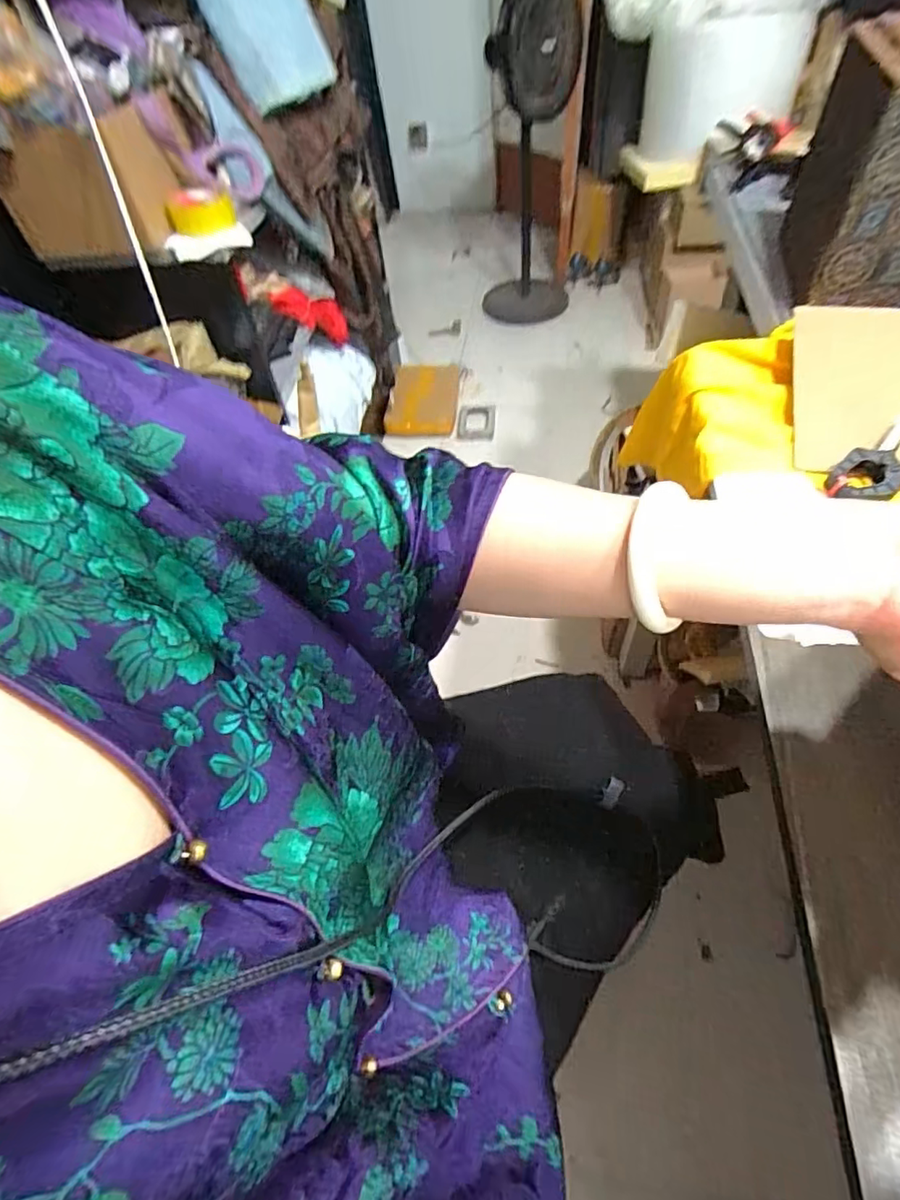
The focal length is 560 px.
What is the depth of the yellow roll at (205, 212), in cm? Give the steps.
Endpoints: (166, 213), (236, 213)
Real span ≈ 11.1 cm
Span in the image = 236 − 166 = 70 px
Depth = focal length × real span ÷ span in the image = 560 × 11.1 ÷ 70 = 88.8 cm
